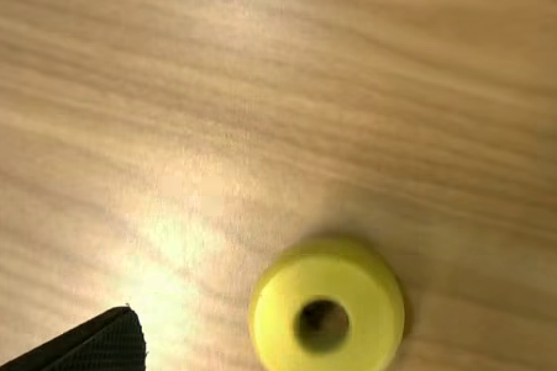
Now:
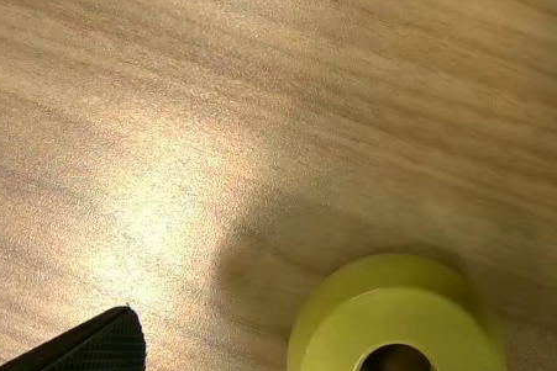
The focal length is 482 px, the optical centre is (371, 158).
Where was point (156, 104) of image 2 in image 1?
[154, 141]
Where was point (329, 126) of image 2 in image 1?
[275, 150]
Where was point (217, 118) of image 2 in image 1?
[198, 148]
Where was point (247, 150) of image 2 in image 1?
[219, 170]
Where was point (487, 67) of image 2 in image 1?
[384, 103]
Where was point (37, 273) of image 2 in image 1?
[72, 264]
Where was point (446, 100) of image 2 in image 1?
[357, 128]
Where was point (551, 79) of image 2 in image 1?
[431, 109]
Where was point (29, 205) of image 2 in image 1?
[66, 215]
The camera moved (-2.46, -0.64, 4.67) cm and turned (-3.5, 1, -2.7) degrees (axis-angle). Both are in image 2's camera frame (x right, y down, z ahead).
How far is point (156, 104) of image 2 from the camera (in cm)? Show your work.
Match in image 1: (154, 141)
Lens distortion: small
Without the rotation = (154, 141) rotated by (3.5, -1, 2.7) degrees = (145, 101)
Parallax in x = 145 - 156 = -11 px
Pixels from centre = 145 - 371 = -226 px
Depth = (focal length * move right - pixels from centre * move ahead) / parallax = (482 * (-2.46) - (-226) * 4.67) / (-11) = (-1185.72 - (-1055.42)) / (-11) = -130.3 / (-11) = 11.8 cm
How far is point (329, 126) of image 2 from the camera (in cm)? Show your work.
Match in image 1: (275, 150)
Lens distortion: small
Without the rotation = (275, 150) rotated by (3.5, -1, 2.7) degrees = (267, 116)
Parallax in x = 267 - 329 = -62 px
Pixels from centre = 267 - 371 = -104 px
Depth = (focal length * move right - pixels from centre * move ahead) / parallax = (482 * (-2.46) - (-104) * 4.67) / (-62) = (-1185.72 - (-485.68)) / (-62) = -700.04 / (-62) = 11.3 cm
